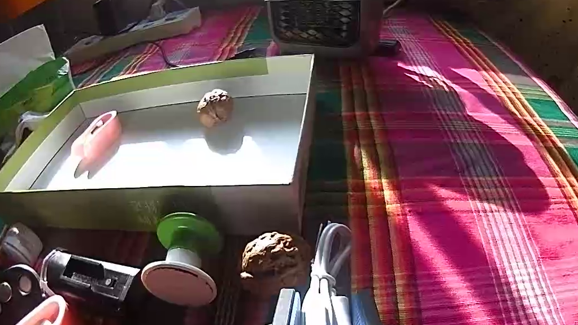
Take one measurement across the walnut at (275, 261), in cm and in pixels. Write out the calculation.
Physical span ≈ 2.5 cm
Endpoints: (275, 232), (275, 293)
Span in the image = 293 − 232 = 61 px
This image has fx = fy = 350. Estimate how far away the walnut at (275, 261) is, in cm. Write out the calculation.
Distance from the camera = focal length × physical span ÷ span in the image = 350 × 2.5 ÷ 61 = 14.3 cm
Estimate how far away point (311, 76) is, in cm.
21.7
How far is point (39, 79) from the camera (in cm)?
30.2
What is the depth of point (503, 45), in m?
0.37
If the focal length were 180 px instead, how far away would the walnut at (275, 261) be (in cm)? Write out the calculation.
Distance from the camera = focal length × physical span ÷ span in the image = 180 × 2.5 ÷ 61 = 7.4 cm
